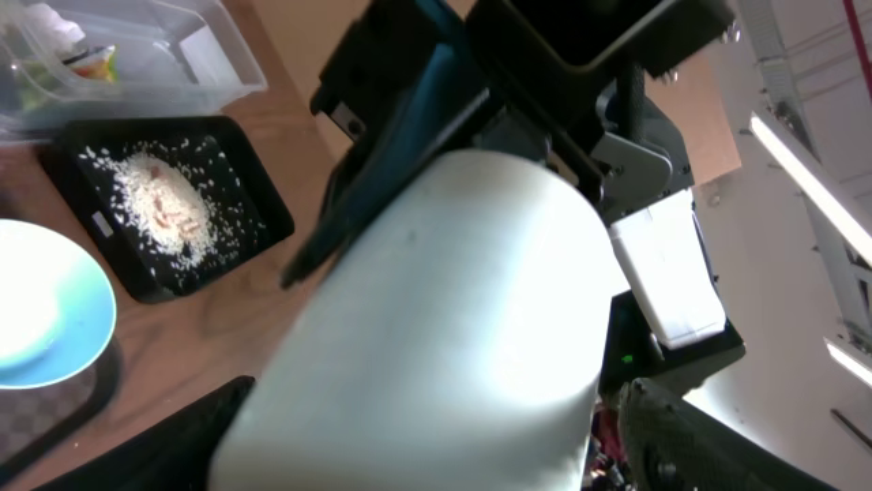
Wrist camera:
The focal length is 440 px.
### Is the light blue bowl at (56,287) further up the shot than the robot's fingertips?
yes

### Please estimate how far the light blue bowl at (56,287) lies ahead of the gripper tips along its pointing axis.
22.1 centimeters

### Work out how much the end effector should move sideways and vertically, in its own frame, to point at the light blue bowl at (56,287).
left by 29.9 centimeters and down by 10.6 centimeters

